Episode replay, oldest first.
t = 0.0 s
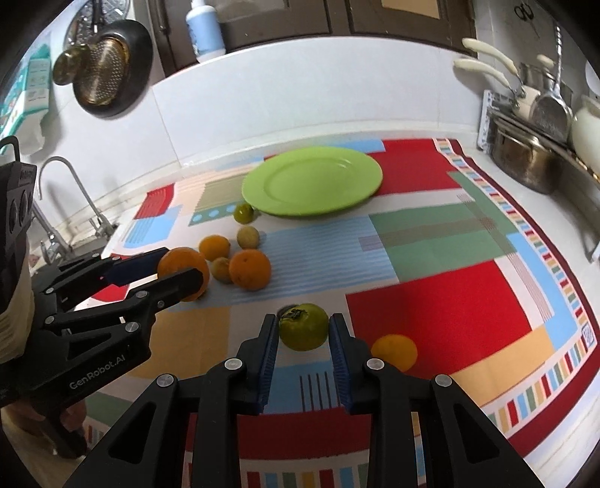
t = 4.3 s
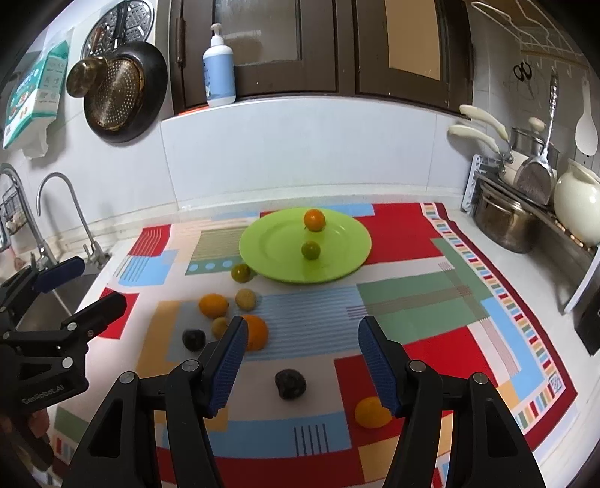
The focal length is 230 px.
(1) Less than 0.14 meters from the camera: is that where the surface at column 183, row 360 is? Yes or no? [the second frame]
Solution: no
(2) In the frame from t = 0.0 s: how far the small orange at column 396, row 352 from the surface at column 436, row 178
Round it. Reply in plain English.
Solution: The small orange at column 396, row 352 and the surface at column 436, row 178 sit about 0.32 meters from each other.
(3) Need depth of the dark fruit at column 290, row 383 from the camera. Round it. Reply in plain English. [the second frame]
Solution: The distance between the lens and the dark fruit at column 290, row 383 is 0.19 meters.
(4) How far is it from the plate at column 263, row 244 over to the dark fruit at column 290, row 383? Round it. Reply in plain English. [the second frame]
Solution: Straight-line distance, the plate at column 263, row 244 to the dark fruit at column 290, row 383: 0.25 meters.
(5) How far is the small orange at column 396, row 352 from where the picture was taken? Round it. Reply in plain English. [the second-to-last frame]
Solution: Relative to the camera, the small orange at column 396, row 352 sits at a depth of 0.14 meters.
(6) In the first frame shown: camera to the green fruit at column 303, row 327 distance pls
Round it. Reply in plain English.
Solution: The camera is separated from the green fruit at column 303, row 327 by 0.11 meters.
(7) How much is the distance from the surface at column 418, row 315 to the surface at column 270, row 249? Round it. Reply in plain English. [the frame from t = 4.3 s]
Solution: The vector from the surface at column 418, row 315 to the surface at column 270, row 249 has a length of 0.25 meters.
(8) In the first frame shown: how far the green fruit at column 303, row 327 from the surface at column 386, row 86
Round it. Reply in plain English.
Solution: The distance from the green fruit at column 303, row 327 to the surface at column 386, row 86 is 0.47 meters.
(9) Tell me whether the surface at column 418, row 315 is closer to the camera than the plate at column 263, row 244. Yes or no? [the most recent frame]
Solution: yes
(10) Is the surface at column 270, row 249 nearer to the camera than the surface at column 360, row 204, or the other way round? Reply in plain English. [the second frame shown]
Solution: Out of the surface at column 360, row 204 and the surface at column 270, row 249, closest to the camera is the surface at column 270, row 249.
